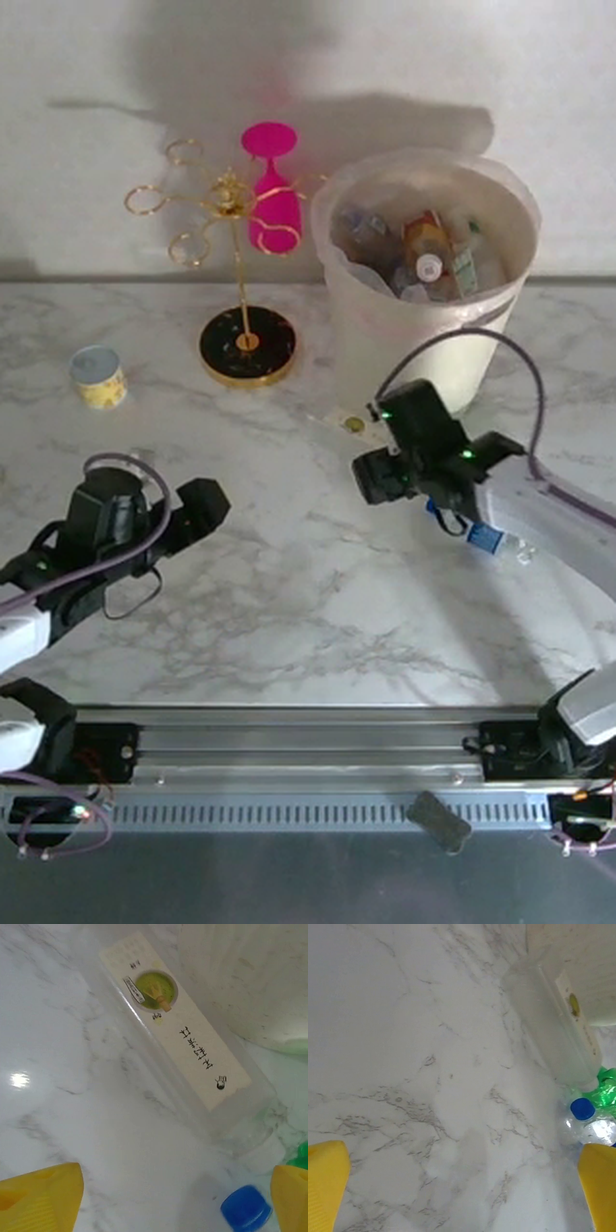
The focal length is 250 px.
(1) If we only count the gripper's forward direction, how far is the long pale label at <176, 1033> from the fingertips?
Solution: ~81 millimetres.
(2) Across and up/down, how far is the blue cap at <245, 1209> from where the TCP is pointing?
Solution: 45 millimetres to the right; 75 millimetres down.
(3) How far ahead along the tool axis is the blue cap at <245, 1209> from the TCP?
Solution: ~45 millimetres.
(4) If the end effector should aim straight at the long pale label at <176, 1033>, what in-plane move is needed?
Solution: 1 millimetre to the left; 33 millimetres up.
